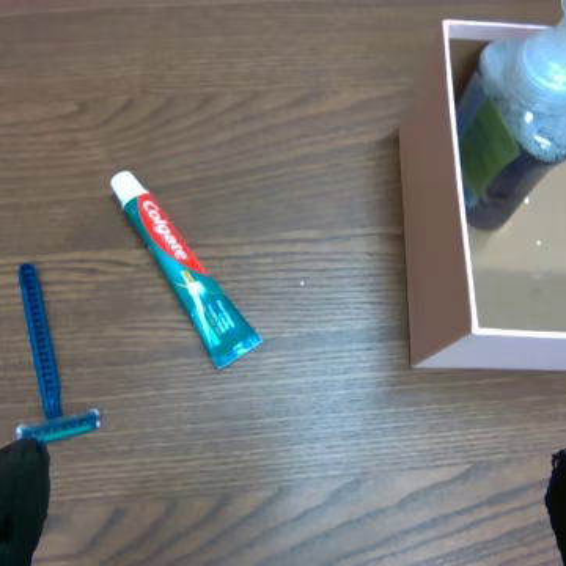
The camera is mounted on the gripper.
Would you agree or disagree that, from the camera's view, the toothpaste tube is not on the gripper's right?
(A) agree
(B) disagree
(A)
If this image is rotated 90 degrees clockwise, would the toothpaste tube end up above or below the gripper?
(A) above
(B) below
(A)
